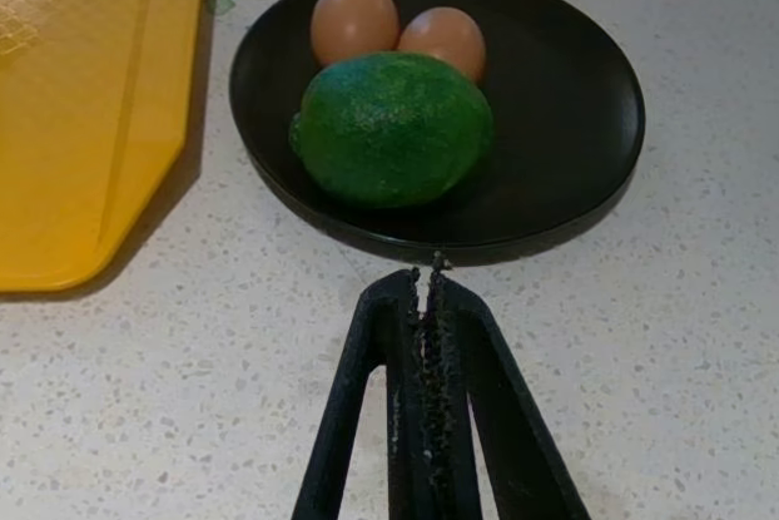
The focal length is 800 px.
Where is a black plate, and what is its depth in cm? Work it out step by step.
Position in the image: (564, 93)
Endpoints: (232, 108), (643, 108)
Size in the image = 643 − 232 = 411 px
Real size ≈ 19.8 cm
Distance from the camera = focal length × real size / size in the image = 800 × 19.8 / 411 = 38.5 cm
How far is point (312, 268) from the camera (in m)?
0.35
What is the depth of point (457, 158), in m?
0.33
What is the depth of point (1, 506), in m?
0.29
